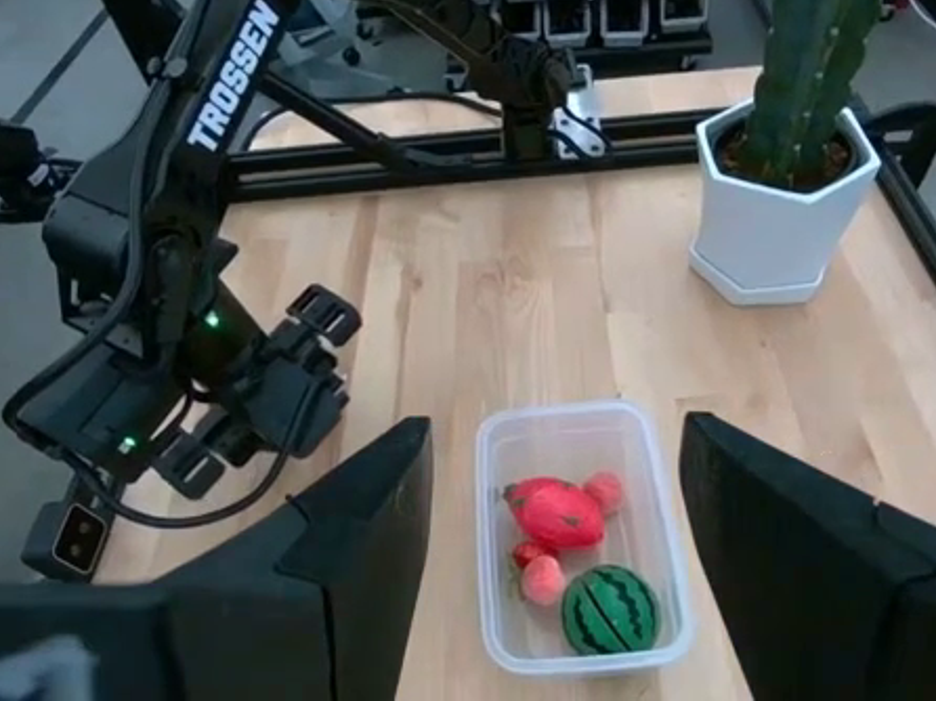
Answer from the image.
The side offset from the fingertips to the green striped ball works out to 6 centimetres right.
